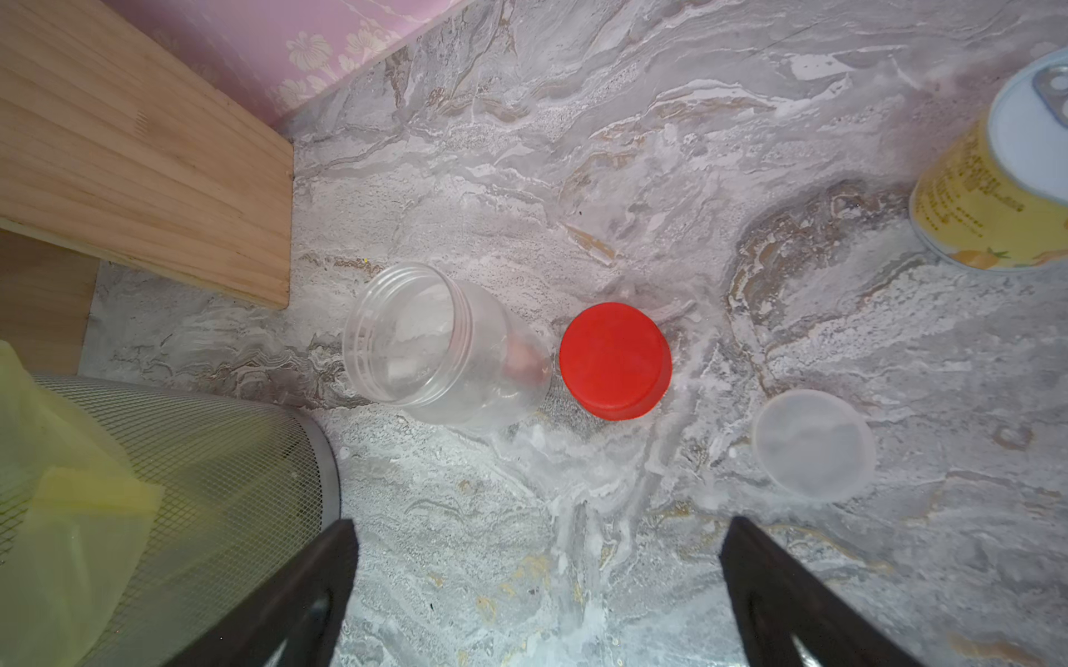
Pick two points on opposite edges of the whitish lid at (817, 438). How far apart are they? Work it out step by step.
Physical size ≈ 5.7 cm
Edges: (791, 492), (838, 397)
Apparent size = √((838 - 791)² + (492 - 397)²) = 106 px
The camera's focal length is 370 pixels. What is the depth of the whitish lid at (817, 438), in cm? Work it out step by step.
Depth = focal length · physical size / apparent size = 370 · 5.7 / 106 = 19.9 cm
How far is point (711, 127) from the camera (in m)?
0.276
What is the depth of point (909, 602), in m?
0.184
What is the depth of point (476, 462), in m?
0.279
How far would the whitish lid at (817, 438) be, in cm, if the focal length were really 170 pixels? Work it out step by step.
Depth = focal length · physical size / apparent size = 170 · 5.7 / 106 = 9.1 cm
